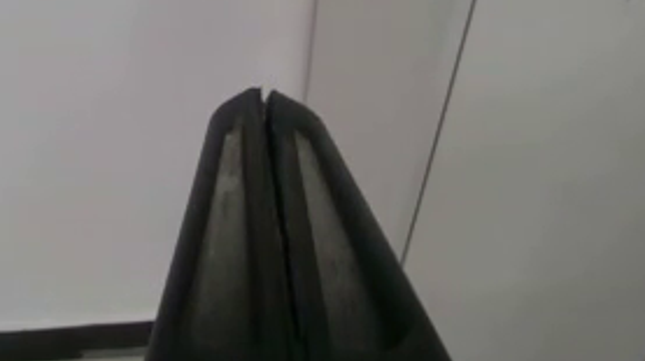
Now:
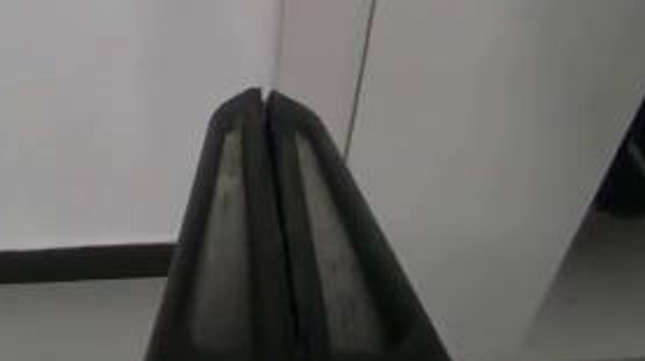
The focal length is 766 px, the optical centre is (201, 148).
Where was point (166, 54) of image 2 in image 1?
[175, 129]
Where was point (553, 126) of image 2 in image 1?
[641, 244]
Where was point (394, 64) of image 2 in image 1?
[461, 189]
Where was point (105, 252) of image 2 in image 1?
[109, 333]
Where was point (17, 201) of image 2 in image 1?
[11, 282]
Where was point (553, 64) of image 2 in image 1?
out of view
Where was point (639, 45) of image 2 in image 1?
out of view
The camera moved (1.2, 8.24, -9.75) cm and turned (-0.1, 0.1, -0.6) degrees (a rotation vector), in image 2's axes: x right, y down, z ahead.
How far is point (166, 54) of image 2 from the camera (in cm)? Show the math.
In image 1: (175, 129)
Lens distortion: small
Corrected for the turn = (175, 129) rotated by (0.1, -0.1, 0.6) degrees = (174, 127)
Parallax in y = 127 - 54 = 73 px
Pixels from centre = 127 - 148 = -21 px
Depth = (focal length * move down - pixels from centre * move ahead) / parallax = (766 * 8.24 - (-21) * (-9.75)) / 73 = (6311.84 - 204.75) / 73 = 6107.09 / 73 = 83.7 cm
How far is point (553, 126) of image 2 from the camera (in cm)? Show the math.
In image 1: (641, 244)
Lens distortion: small
Corrected for the turn = (641, 244) rotated by (0.1, -0.1, 0.6) degrees = (638, 247)
Parallax in y = 247 - 126 = 121 px
Pixels from centre = 247 - 148 = 99 px
Depth = (focal length * move down - pixels from centre * move ahead) / parallax = (766 * 8.24 - 99 * (-9.75)) / 121 = (6311.84 - (-965.25)) / 121 = 7277.09 / 121 = 60.1 cm
